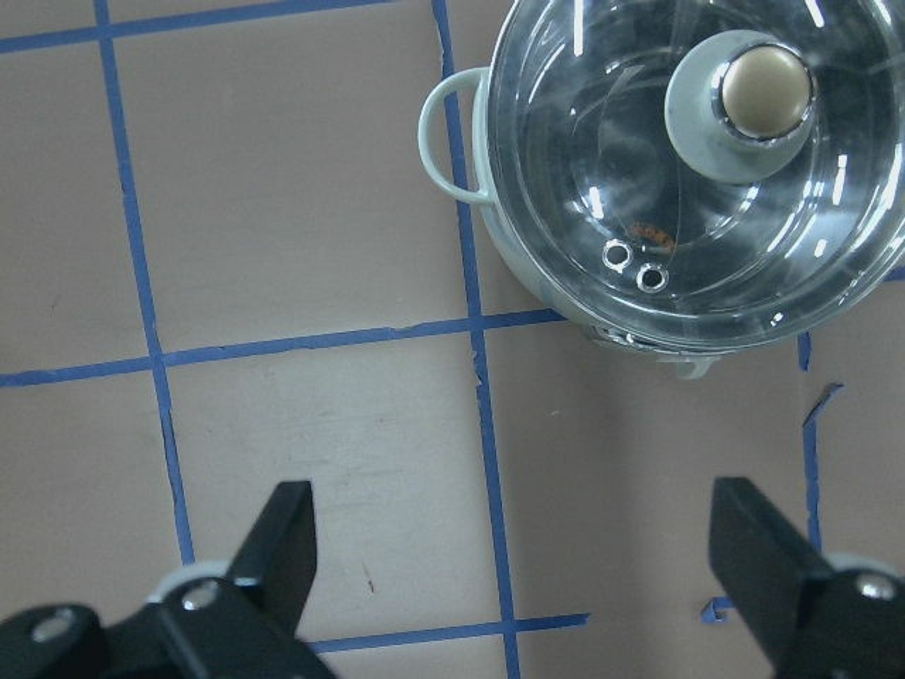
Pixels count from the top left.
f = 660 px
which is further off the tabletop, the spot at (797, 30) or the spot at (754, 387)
the spot at (797, 30)
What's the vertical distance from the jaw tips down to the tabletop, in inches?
13.1 in
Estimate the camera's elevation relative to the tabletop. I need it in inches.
19.2 in
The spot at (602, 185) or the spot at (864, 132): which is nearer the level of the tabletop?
the spot at (602, 185)
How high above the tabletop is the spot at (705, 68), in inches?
7.1 in
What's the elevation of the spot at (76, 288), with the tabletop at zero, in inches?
0.0 in
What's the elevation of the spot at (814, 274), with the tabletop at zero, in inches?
4.8 in
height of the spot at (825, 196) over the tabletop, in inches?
3.6 in
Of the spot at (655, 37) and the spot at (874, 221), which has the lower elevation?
the spot at (655, 37)
